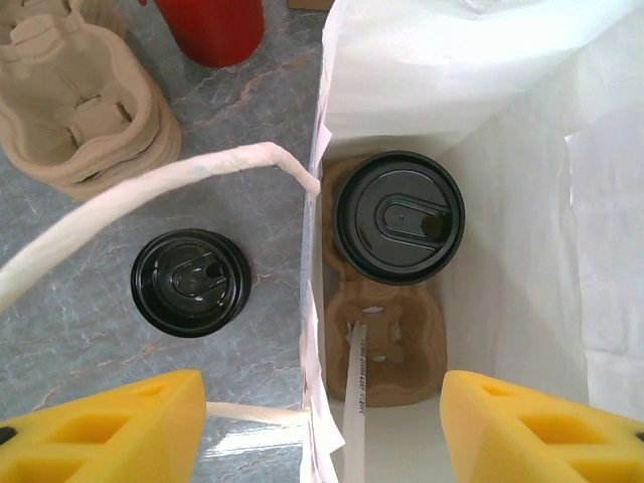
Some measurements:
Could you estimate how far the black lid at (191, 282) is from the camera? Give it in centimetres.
33.1
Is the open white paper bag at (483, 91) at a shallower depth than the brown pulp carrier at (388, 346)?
yes
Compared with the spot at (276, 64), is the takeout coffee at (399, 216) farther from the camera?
no
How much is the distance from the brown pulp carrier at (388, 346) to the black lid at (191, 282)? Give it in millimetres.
193
